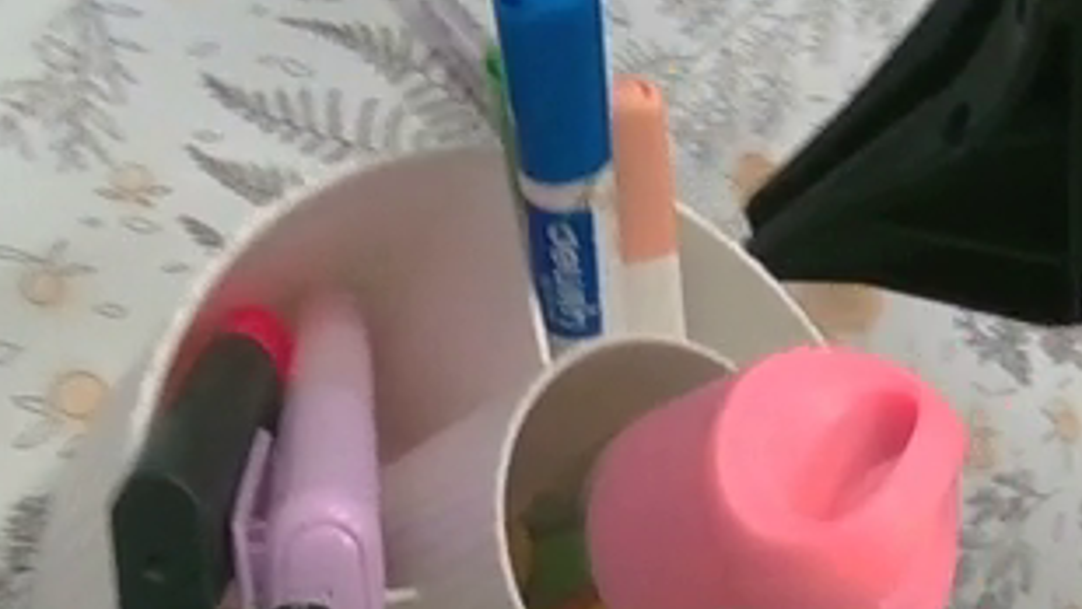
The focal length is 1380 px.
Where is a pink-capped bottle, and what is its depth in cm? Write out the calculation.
Location: (786, 502)
Opposite edges: (585, 540), (960, 491)
Size in pixels = √((960 − 585)² + (540 − 491)²) = 378 px
True size ≈ 4.8 cm
Distance from the camera = focal length × true size / size in pixels = 1380 × 4.8 / 378 = 17.5 cm
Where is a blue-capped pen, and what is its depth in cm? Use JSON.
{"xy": [558, 117], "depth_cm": 19.9}
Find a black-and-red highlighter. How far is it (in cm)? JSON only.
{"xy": [180, 519], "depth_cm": 16.2}
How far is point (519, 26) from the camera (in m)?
0.188
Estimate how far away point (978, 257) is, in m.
0.303
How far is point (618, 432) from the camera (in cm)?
20.8
